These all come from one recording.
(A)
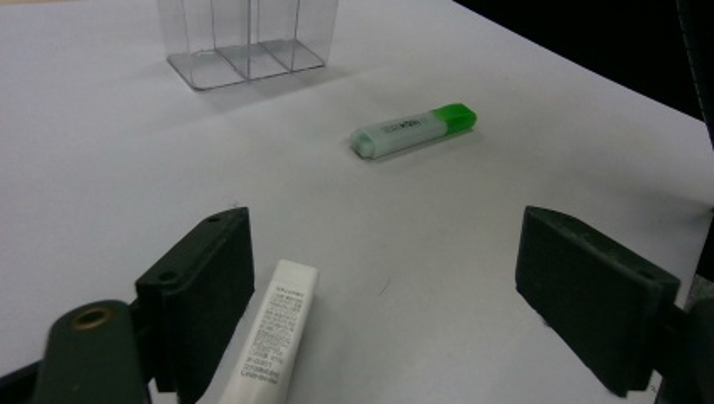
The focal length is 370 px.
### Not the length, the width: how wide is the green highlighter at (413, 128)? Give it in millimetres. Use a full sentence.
The green highlighter at (413, 128) is approximately 24 mm in width.

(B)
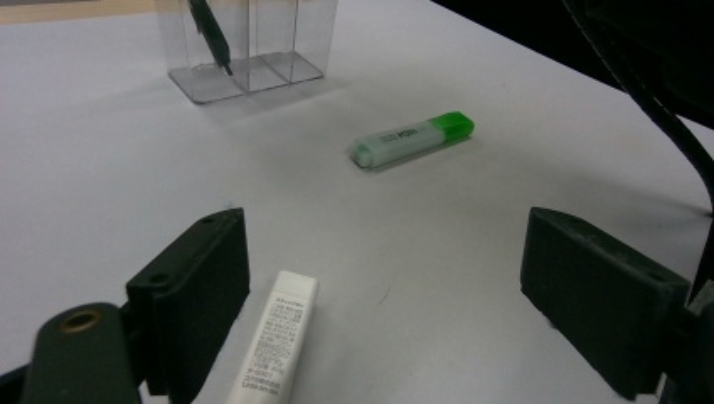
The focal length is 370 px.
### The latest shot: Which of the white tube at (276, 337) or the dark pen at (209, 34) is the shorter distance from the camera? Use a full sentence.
Of the white tube at (276, 337) and the dark pen at (209, 34), the lower depth value goes to the white tube.

